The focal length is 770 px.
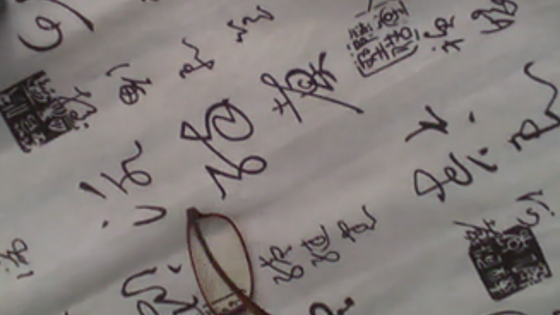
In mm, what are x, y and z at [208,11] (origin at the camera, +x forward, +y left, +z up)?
(350, 33, 67)

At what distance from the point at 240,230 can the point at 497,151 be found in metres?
0.125

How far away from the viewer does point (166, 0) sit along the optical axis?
349 millimetres

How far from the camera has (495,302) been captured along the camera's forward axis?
0.373 m

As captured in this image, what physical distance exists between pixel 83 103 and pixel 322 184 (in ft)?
0.388

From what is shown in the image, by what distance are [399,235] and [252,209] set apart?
0.230 feet

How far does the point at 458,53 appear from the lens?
1.164 feet

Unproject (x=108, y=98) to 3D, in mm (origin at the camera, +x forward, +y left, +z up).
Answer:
(357, 80, 28)

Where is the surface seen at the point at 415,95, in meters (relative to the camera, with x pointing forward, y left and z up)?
(0.357, -0.062, 0.029)

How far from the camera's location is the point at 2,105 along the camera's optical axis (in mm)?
357

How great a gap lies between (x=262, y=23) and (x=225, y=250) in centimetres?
10.9

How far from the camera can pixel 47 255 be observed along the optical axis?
369 millimetres

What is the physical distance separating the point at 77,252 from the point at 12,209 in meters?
0.037

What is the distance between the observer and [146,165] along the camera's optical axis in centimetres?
36.3

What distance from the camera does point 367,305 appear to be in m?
0.373

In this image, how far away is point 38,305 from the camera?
37.3 centimetres

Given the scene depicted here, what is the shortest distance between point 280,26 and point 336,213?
0.299 feet

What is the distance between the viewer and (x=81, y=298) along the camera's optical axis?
1.222 feet
